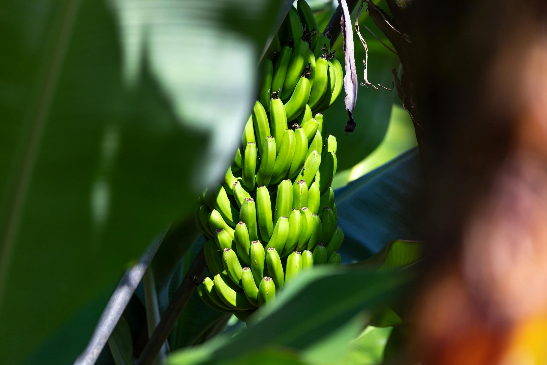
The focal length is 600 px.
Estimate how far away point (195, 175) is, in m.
0.74
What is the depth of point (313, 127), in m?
1.16
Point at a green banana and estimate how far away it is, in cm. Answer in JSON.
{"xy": [277, 120], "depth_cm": 112.9}
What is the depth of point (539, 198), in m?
0.64
